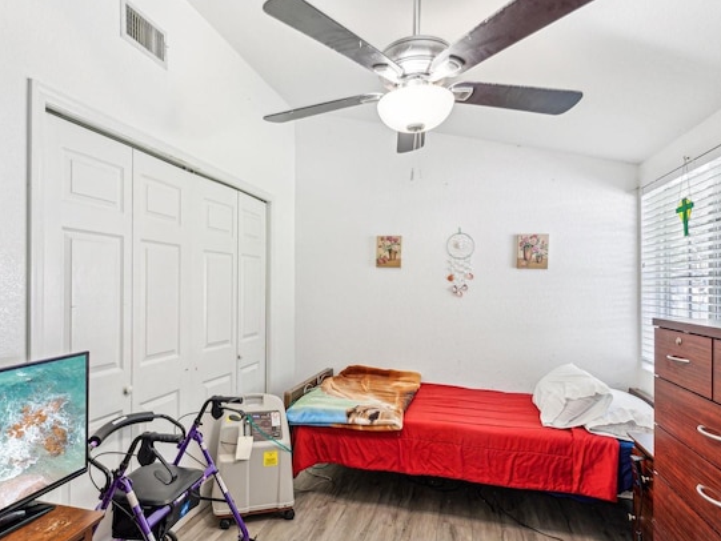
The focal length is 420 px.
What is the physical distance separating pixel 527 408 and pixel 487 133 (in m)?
2.12

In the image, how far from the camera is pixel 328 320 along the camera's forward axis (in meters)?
3.81

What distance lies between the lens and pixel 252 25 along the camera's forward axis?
8.07ft

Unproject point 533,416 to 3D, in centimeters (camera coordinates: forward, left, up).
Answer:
(281, -114, -97)

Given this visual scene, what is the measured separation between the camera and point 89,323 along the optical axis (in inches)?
67.5

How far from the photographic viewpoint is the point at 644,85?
2.17 m

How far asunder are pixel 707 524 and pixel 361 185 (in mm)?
3140

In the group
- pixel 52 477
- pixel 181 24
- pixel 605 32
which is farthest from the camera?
pixel 181 24

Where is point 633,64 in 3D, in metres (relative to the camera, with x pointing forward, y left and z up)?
(2.01, -1.23, 0.93)

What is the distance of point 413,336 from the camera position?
3.67 m

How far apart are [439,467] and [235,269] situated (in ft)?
6.05

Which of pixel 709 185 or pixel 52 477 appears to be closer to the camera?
pixel 52 477

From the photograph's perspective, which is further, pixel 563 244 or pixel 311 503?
pixel 563 244

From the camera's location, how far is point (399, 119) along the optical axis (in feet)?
5.39

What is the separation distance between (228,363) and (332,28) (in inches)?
84.9

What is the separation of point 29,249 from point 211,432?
5.23 ft

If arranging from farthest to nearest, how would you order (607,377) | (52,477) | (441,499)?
(607,377)
(441,499)
(52,477)

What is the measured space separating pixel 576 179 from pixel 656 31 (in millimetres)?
1824

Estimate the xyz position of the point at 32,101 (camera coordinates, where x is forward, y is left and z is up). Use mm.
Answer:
(1457, 1180, 605)

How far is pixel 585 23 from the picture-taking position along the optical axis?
1776 mm

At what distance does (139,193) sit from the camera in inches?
78.9

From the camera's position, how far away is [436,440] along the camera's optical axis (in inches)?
100
